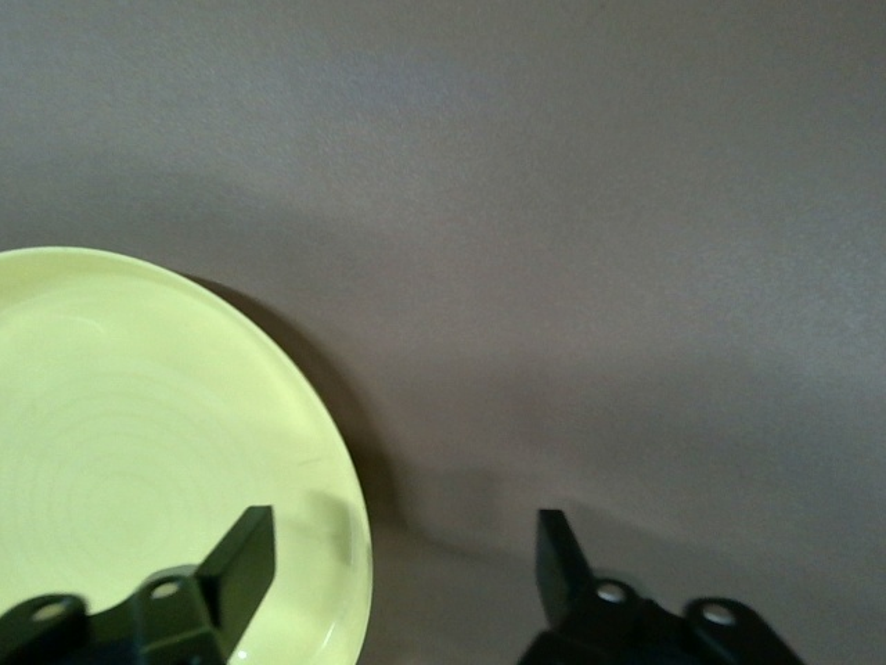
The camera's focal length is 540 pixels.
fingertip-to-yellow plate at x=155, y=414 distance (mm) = 92
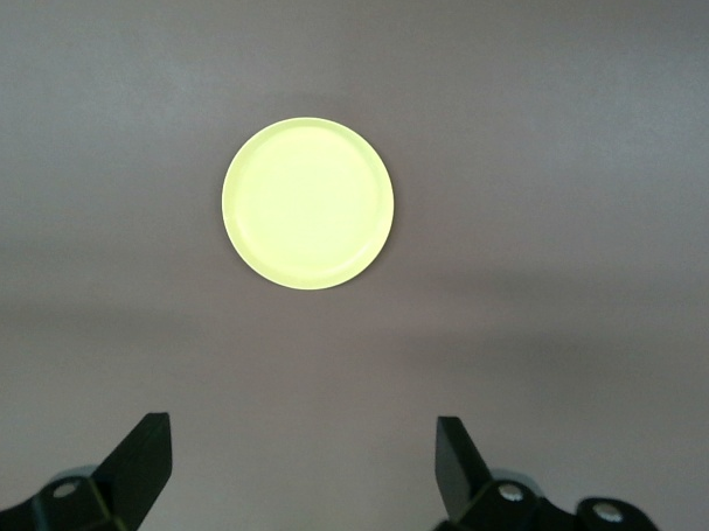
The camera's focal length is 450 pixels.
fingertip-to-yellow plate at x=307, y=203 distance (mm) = 362
